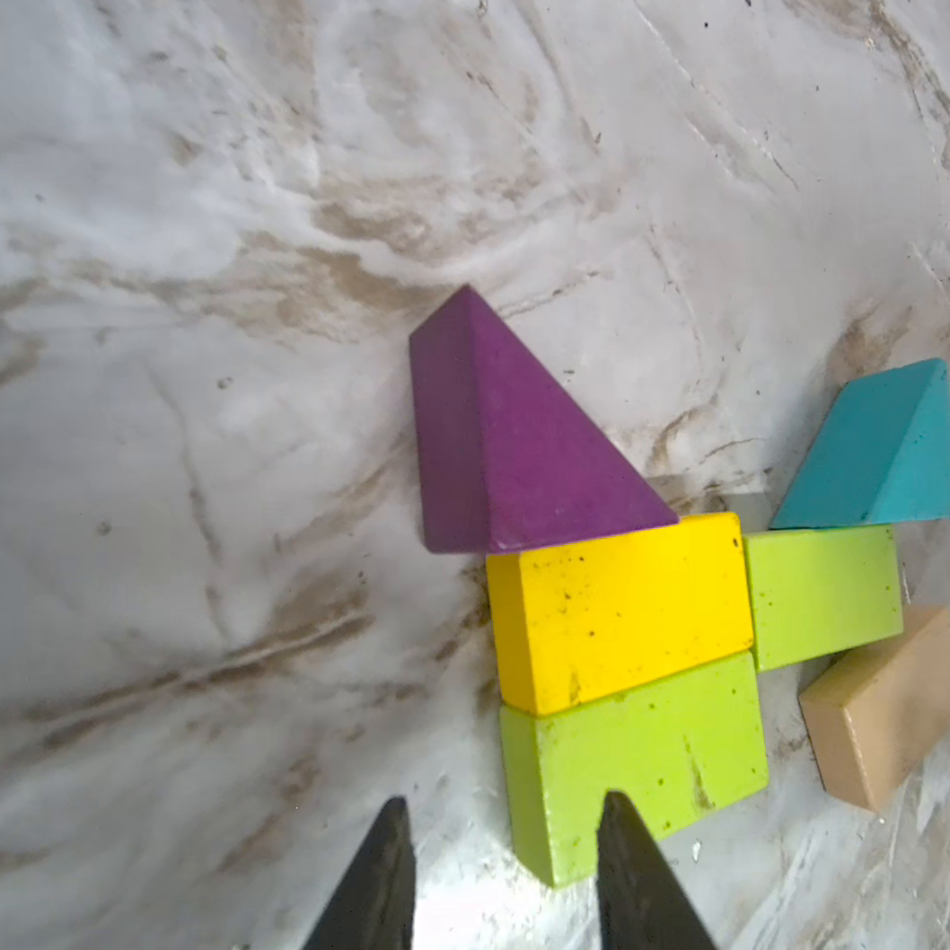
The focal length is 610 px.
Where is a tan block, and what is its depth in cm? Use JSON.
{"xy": [894, 696], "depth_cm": 16.5}
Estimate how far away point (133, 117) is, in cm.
10.2
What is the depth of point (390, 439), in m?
0.119
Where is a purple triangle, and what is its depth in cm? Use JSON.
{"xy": [523, 475], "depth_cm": 9.8}
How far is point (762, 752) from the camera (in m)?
0.139
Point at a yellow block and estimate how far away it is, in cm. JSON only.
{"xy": [619, 610], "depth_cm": 12.3}
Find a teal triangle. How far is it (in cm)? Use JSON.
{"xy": [876, 475], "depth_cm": 15.3}
